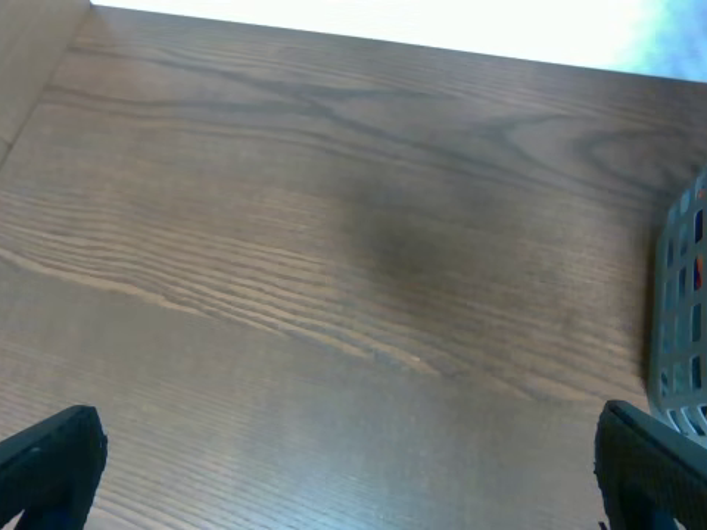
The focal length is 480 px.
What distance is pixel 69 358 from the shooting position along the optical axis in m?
0.44

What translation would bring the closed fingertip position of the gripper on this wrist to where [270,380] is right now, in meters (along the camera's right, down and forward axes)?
(-0.068, 0.068, 0.324)

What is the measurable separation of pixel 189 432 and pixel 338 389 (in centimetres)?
13.5

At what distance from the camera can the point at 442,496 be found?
37.9 centimetres

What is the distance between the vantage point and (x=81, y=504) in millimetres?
88

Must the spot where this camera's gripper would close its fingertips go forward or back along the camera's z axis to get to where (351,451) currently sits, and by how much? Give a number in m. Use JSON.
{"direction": "forward", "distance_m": 0.300}

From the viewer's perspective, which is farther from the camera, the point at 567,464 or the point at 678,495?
the point at 567,464

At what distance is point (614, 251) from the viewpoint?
44.4cm

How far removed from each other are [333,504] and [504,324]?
20.8 cm

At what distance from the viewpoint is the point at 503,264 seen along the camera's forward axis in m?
0.45

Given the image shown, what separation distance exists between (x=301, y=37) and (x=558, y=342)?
0.43 metres

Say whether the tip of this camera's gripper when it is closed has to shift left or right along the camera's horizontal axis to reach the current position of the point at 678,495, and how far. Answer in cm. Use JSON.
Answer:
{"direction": "right", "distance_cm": 5.3}

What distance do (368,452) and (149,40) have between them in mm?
538

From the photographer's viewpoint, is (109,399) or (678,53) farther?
(678,53)

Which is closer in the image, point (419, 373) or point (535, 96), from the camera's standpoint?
point (419, 373)

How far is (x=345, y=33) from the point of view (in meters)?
0.55

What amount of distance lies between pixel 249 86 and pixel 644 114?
416 mm

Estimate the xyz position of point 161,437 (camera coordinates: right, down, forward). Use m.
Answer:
(-0.168, 0.151, 0.407)

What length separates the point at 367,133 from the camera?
0.51 meters

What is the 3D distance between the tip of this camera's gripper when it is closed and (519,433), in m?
0.34

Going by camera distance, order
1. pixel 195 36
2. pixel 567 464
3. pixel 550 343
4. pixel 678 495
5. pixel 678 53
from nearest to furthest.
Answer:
pixel 678 495, pixel 567 464, pixel 550 343, pixel 678 53, pixel 195 36

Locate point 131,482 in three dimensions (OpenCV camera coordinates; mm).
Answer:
(-189, 185, 395)

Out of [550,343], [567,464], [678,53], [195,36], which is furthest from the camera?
[195,36]

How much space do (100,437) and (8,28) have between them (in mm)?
598

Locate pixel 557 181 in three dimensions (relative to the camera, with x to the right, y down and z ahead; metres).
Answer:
(0.196, -0.080, 0.472)

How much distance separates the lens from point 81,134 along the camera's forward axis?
1.739ft

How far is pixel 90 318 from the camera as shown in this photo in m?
0.45
